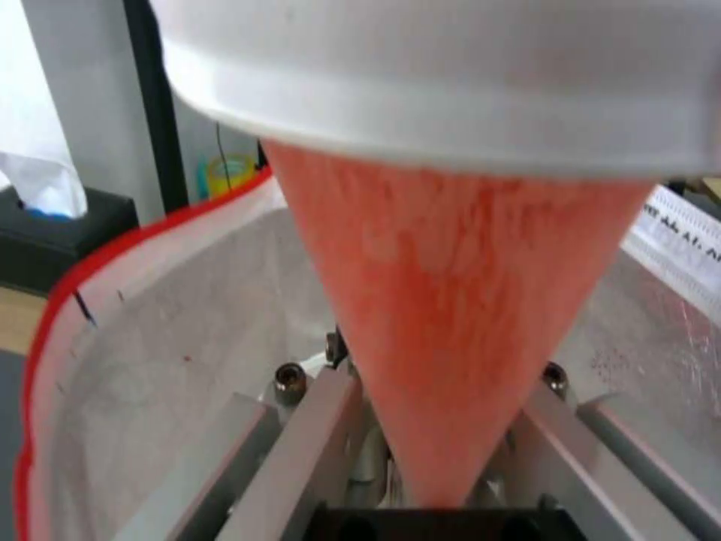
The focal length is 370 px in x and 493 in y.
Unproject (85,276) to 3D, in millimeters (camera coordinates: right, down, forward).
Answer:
(-151, 3, 194)

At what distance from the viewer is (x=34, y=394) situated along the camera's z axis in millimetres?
164

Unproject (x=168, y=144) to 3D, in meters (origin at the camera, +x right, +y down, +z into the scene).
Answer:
(-0.414, -0.199, 0.763)

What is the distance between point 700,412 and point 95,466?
0.330m

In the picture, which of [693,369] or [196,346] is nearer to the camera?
[693,369]

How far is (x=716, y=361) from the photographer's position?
19.0cm

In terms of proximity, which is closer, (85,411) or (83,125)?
(85,411)

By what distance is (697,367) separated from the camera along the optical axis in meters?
0.196

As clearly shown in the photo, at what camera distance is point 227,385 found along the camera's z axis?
305 millimetres

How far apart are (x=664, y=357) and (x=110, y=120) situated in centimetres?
88.9

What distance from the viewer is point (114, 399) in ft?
0.703

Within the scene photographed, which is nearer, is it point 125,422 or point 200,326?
point 125,422

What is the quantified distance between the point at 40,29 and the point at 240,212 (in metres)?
0.587

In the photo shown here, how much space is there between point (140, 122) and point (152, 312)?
70.4 centimetres

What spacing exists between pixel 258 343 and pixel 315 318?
5.4cm

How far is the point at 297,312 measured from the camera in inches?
13.33

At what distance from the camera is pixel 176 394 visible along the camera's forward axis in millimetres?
262

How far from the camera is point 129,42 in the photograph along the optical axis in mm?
727

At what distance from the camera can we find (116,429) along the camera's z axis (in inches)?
8.51

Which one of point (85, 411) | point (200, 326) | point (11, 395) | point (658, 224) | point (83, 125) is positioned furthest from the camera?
point (83, 125)

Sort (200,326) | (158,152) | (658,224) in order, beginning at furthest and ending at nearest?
(158,152), (200,326), (658,224)

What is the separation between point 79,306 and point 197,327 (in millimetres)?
85

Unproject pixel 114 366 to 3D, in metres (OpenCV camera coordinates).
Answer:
(-0.149, 0.044, 0.213)
